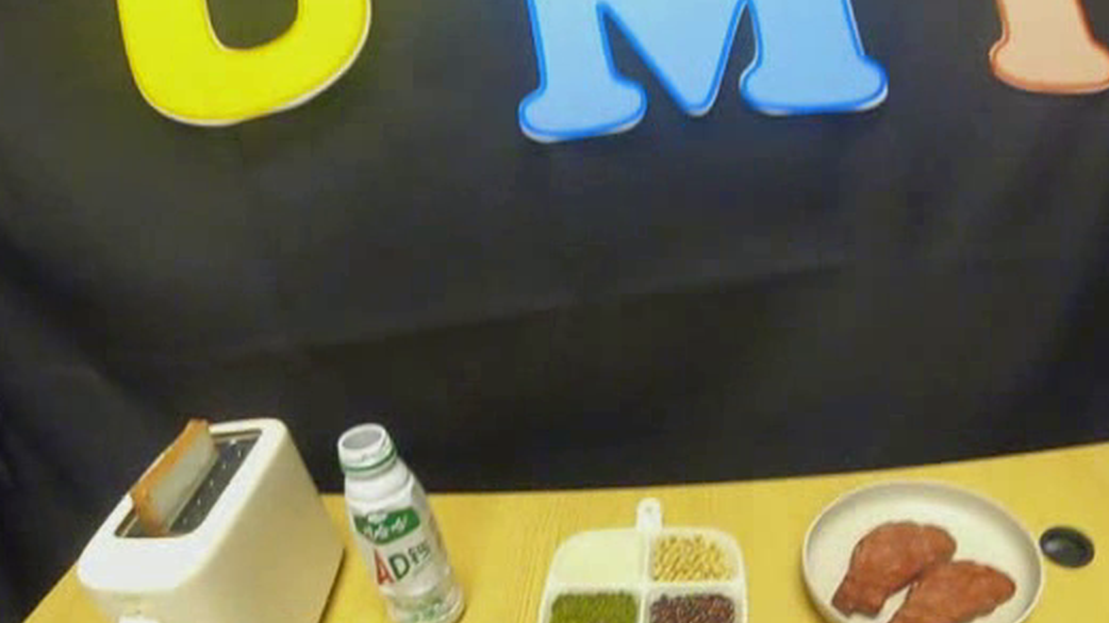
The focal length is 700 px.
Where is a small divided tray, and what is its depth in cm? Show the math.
Position in the image: (646, 583)
Endpoints: (543, 585), (746, 585)
Span in pixels = 746 - 543 = 203 px
Physical span ~ 15.8 cm
Distance from the camera = focal length * physical span / span in pixels = 700 * 15.8 / 203 = 54.5 cm
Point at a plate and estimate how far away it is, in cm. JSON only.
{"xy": [967, 513], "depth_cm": 49.5}
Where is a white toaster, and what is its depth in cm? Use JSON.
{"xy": [211, 587], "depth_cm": 41.0}
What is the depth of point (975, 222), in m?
0.545
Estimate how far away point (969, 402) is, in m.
0.642
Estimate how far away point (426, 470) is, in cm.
77.2
